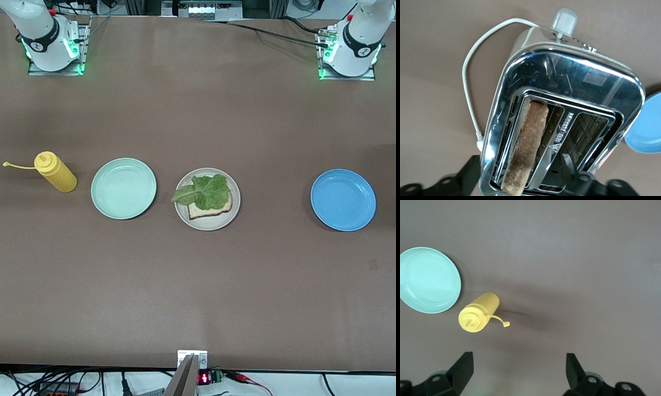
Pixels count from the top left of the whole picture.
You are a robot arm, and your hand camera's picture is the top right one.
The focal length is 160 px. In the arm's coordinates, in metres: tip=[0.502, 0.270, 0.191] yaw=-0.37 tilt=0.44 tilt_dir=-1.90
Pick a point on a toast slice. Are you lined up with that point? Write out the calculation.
Toast slice: at (525, 147)
Where the gripper would land: (521, 159)
Error right in the picture: about 0.005 m
Error up in the picture: about 0.036 m
Picture right, in the arm's axes = (cos(yaw), sin(yaw)) = (cos(-0.37), sin(-0.37)) = (0.932, -0.362)
Picture up, in the arm's axes = (-sin(yaw), cos(yaw)) = (0.362, 0.932)
Move = error right * picture right + error up * picture up = 0.005 * (0.932, -0.362) + 0.036 * (0.362, 0.932) = (0.018, 0.032) m
Goal = tip + move = (0.502, 0.270) + (0.018, 0.032) = (0.520, 0.302) m
Length of the move = sqrt(0.018^2 + 0.032^2) = 0.037 m
Lined up (within 0.02 m)? 0.037 >= 0.02, so no
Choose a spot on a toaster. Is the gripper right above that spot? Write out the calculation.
Toaster: at (563, 82)
Where the gripper would land: (521, 159)
Error right in the picture: about 0.041 m
Error up in the picture: about 0.078 m
Picture right, in the arm's axes = (cos(yaw), sin(yaw)) = (cos(-0.37), sin(-0.37)) = (0.932, -0.362)
Picture up, in the arm's axes = (-sin(yaw), cos(yaw)) = (0.362, 0.932)
Move = error right * picture right + error up * picture up = 0.041 * (0.932, -0.362) + 0.078 * (0.362, 0.932) = (0.066, 0.058) m
Goal = tip + move = (0.502, 0.270) + (0.066, 0.058) = (0.568, 0.328) m
Length of the move = sqrt(0.066^2 + 0.058^2) = 0.088 m
Lined up (within 0.02 m)? 0.088 >= 0.02, so no
